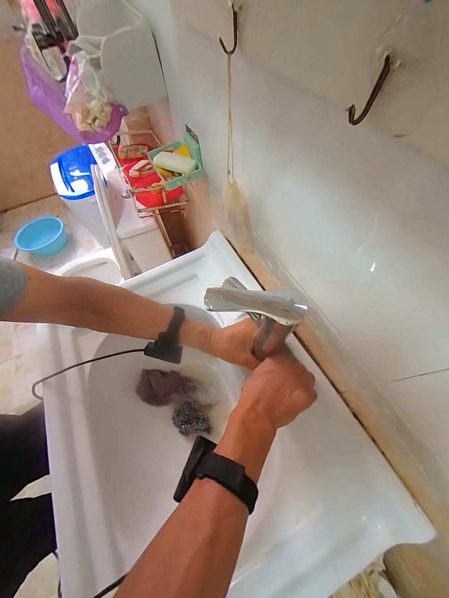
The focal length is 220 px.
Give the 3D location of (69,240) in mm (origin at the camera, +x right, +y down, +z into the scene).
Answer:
(-1232, -466, 1717)

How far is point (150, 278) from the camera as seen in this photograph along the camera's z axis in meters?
0.543

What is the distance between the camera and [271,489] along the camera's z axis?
0.363 meters

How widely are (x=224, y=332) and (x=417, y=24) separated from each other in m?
0.369

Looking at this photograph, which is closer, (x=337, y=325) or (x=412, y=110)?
(x=412, y=110)

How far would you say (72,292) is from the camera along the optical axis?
1.042 ft

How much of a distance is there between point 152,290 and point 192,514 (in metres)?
0.431

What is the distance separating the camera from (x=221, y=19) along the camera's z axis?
0.290m

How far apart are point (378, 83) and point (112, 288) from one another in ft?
1.236

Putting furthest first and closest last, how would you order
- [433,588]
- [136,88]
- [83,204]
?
1. [83,204]
2. [136,88]
3. [433,588]

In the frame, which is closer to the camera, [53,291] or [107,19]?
[53,291]

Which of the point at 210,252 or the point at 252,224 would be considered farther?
the point at 210,252

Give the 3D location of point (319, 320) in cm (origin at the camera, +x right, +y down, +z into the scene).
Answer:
(13.8, 3.1, 31.4)

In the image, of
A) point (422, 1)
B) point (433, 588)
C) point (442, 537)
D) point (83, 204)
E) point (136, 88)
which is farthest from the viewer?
point (83, 204)

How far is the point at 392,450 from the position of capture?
0.280 meters

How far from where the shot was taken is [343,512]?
0.316 m

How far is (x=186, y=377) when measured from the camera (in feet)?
1.848

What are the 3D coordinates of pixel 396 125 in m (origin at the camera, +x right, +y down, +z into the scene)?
(0.098, -0.100, 0.124)

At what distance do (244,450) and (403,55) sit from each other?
32.9 cm

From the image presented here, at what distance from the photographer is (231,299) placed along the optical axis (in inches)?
9.57

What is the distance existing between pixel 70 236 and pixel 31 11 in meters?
1.156

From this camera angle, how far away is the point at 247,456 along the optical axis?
0.240 meters
